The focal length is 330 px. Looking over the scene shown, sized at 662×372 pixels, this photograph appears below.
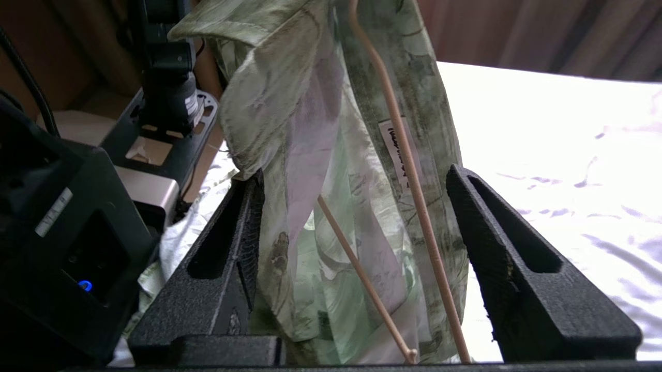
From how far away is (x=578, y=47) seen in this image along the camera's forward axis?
55.21 inches

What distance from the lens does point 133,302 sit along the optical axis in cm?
46.4

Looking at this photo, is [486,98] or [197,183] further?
[486,98]

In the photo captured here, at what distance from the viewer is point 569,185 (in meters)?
0.560

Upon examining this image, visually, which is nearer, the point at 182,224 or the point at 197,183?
the point at 182,224

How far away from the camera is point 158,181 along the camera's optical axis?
548 mm

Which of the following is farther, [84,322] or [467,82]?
[467,82]

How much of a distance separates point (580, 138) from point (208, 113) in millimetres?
728

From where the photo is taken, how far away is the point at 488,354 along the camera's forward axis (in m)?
0.393

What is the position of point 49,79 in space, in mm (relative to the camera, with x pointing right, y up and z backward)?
(-1342, 509, -1559)

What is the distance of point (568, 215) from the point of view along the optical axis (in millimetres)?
520

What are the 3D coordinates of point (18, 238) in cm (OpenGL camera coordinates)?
(-23.3, -3.9, -24.4)

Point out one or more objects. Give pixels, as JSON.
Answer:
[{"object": "stiff hanger", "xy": [428, 234]}]

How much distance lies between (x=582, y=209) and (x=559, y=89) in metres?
0.337

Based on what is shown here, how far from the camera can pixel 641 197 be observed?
1.762ft

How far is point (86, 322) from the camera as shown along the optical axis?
35.8cm

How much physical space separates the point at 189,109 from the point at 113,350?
0.395 meters

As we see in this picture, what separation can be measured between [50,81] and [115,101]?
284 millimetres
